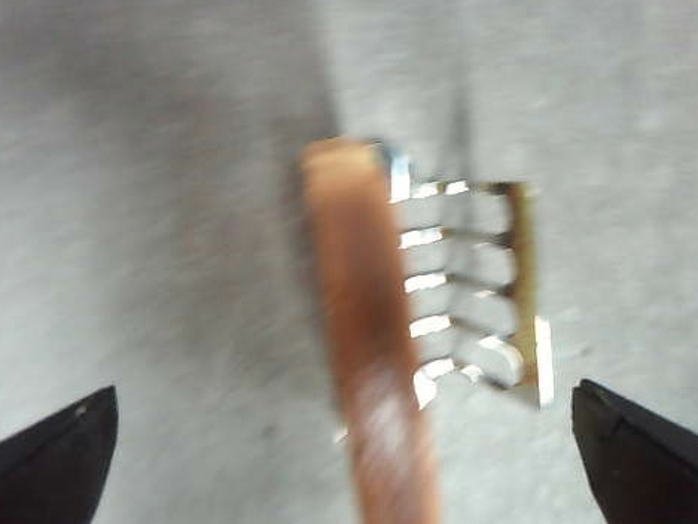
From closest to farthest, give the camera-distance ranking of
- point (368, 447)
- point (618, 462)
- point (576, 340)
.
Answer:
point (618, 462), point (368, 447), point (576, 340)

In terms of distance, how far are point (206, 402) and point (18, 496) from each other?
17.9cm

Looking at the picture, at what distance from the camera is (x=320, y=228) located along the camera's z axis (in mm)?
148

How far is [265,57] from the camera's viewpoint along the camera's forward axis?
0.862ft

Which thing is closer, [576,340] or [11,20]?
[11,20]

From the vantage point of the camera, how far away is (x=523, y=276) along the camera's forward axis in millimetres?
244

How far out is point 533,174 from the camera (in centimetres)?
29.5

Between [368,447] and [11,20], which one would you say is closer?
[368,447]

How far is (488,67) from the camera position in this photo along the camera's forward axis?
0.28 metres

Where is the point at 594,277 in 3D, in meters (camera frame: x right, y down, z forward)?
(0.111, 0.007, 0.308)

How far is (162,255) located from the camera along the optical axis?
0.861 ft

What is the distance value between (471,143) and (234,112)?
99mm

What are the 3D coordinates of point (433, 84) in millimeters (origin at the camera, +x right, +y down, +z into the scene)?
(35, -73, 279)

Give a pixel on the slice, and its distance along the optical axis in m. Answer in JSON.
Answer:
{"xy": [374, 356], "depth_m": 0.153}

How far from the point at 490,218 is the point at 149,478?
7.01 inches

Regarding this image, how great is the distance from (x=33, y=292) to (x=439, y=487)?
0.19m

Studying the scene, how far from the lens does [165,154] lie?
0.848ft

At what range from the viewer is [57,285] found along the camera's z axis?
25.5 cm
